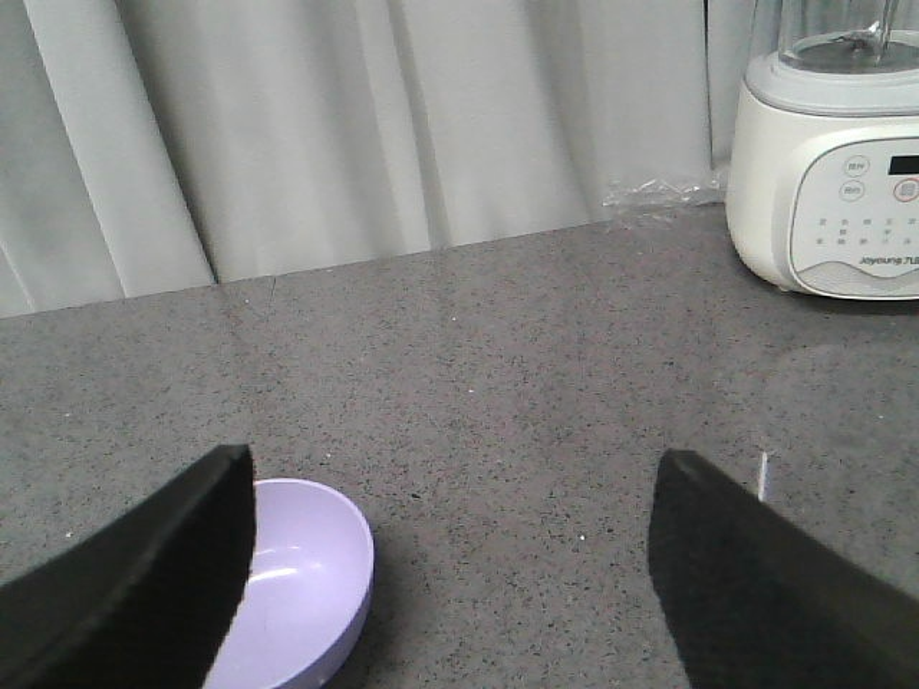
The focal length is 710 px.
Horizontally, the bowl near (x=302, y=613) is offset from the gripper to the left.
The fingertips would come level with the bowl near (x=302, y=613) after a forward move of 0.209 m.
